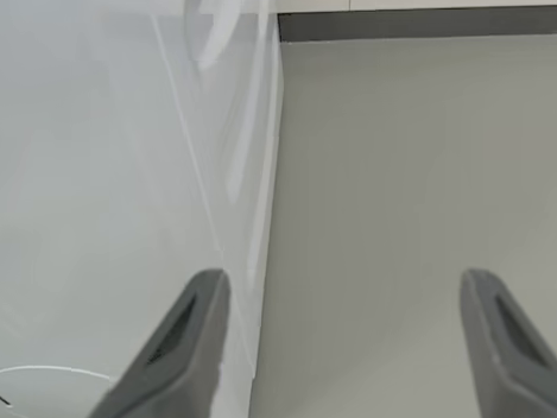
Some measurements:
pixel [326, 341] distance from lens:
52.9 cm
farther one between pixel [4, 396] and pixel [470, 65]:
Pixel [470, 65]
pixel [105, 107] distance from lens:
22.4 cm
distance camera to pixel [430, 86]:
77.7 cm
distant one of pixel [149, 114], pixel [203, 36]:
Pixel [203, 36]
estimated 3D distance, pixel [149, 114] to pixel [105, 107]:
3.7 cm
